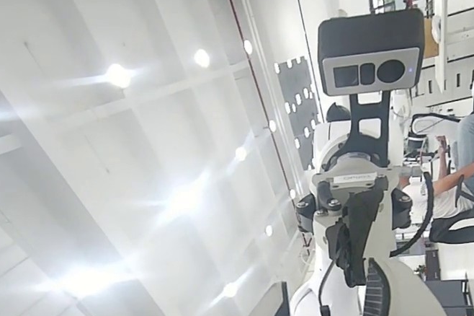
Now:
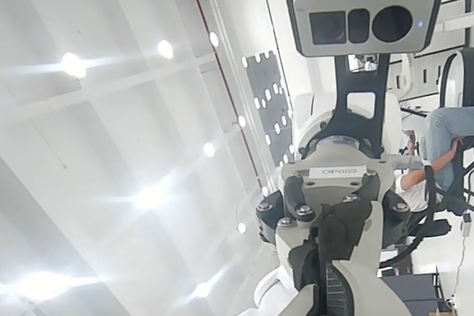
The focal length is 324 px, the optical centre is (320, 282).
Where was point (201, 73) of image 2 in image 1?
[235, 80]
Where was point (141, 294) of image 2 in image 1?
[173, 292]
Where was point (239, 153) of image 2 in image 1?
[269, 157]
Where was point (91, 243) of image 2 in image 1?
[129, 243]
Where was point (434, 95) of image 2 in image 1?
[468, 99]
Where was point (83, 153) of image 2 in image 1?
[125, 158]
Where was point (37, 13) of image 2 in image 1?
[88, 28]
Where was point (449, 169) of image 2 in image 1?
out of view
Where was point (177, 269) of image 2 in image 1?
[206, 269]
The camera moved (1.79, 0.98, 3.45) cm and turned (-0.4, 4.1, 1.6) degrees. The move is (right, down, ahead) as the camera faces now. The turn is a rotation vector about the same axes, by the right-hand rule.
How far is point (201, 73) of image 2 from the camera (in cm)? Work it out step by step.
In image 1: (235, 80)
Lens distortion: small
With the camera's turn undone = (235, 80) rotated by (0.4, -4.1, -1.6) degrees = (203, 75)
Shift in x = 203 - 201 = 2 px, too small to triangulate
Estimated depth ≈ 464.0 cm
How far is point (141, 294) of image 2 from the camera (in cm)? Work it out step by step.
In image 1: (173, 292)
Lens distortion: small
With the camera's turn undone = (173, 292) rotated by (0.4, -4.1, -1.6) degrees = (144, 295)
Shift in x = 144 - 141 = 3 px, too small to triangulate
Estimated depth ≈ 367.3 cm
